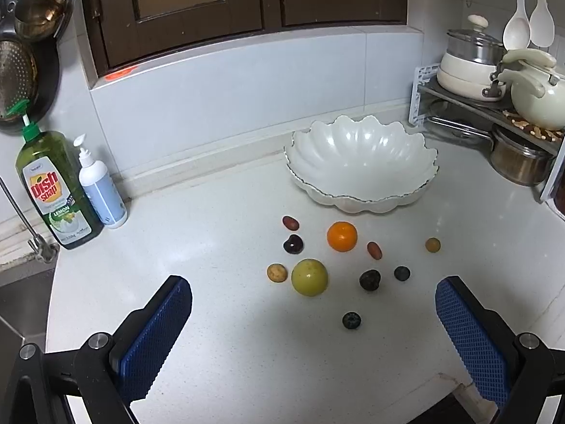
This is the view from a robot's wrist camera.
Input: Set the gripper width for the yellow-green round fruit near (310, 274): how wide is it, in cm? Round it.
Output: 5 cm
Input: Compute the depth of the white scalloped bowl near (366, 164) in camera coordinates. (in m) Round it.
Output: 0.60 m
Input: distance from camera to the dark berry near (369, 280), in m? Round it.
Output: 0.37 m
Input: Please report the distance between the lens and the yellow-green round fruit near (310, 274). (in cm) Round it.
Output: 36 cm
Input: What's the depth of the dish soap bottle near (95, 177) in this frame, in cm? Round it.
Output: 41 cm
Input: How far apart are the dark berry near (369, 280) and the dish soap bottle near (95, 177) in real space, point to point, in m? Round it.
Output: 0.47 m
